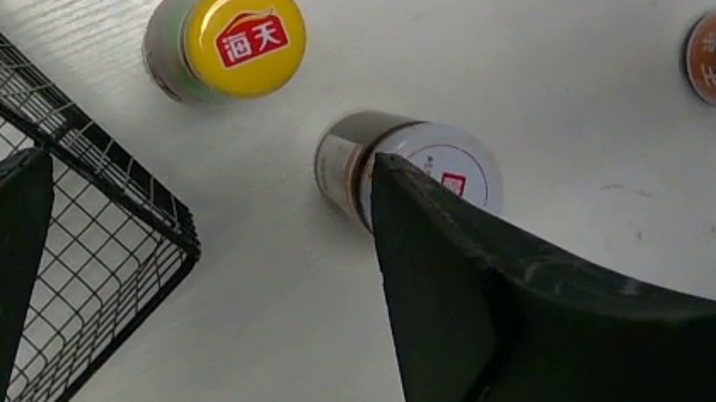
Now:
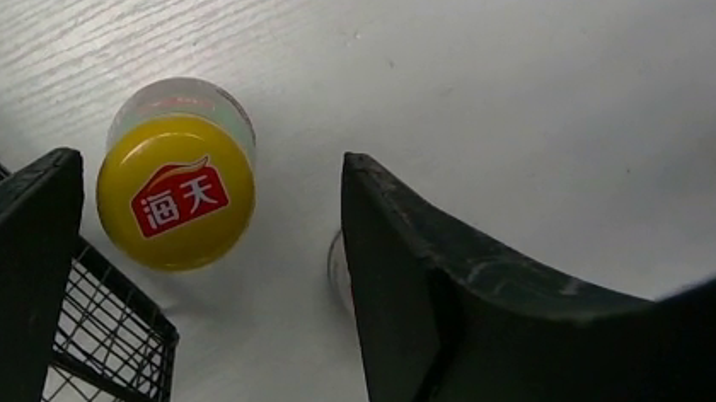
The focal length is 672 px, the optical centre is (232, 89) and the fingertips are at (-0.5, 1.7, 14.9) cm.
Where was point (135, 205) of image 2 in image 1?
[218, 42]
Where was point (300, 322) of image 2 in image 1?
[293, 213]
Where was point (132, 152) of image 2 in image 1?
[212, 7]
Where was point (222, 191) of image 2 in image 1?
[283, 34]
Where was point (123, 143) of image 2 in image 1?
[204, 0]
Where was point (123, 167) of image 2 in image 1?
[207, 18]
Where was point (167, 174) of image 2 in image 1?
[243, 19]
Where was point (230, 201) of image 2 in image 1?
[289, 42]
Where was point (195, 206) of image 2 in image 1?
[263, 45]
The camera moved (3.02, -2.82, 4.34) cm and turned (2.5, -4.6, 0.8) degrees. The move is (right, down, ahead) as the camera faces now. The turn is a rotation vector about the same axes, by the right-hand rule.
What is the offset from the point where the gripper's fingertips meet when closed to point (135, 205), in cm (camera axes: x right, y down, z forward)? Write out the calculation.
In image 1: (218, 42)
Lens distortion: small
With the camera's turn undone = (218, 42) rotated by (-2.5, 4.6, -0.8) degrees = (272, 71)
Disparity in x = 272 - 135 = 137 px
Pixels from centre = 272 - 232 = 40 px
Depth = (focal length * move right - pixels from centre * move ahead) / disparity = (672 * 3.02 - 40 * 4.34) / 137 = (2029.44 - 173.6) / 137 = 1855.84 / 137 = 13.5 cm
Right of the camera = (x - centre x) * depth / focal length = (135 - 232) * 13.5 / 672 = -1.9 cm
Down from the camera = (y - centre y) * depth / focal length = (205 - 89) * 13.5 / 672 = 2.3 cm
Offset = (right, down, depth) - fingertips = (-1.9, 2.3, 13.5) - (-0.5, 1.7, 14.9) = (-1.4, 0.6, -1.4) cm
Between the fingers? yes
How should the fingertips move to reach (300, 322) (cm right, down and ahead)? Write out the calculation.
In image 1: (293, 213)
Lens distortion: small
With the camera's turn undone = (293, 213) rotated by (-2.5, 4.6, -0.8) degrees = (351, 244)
Disparity in y = 244 - 322 = -78 px
Pixels from centre = 244 - 89 = 155 px
Depth = (focal length * move down - pixels from centre * move ahead) / disparity = (672 * (-2.82) - 155 * 4.34) / (-78) = (-1895.04 - 672.7) / (-78) = -2567.74 / (-78) = 32.9 cm
Right of the camera = (x - centre x) * depth / focal length = (300 - 232) * 32.9 / 672 = 3.3 cm
Down from the camera = (y - centre y) * depth / focal length = (322 - 89) * 32.9 / 672 = 11.4 cm
Offset = (right, down, depth) - fingertips = (3.3, 11.4, 32.9) - (-0.5, 1.7, 14.9) = (3.8, 9.7, 18.0) cm
Between the fingers? no
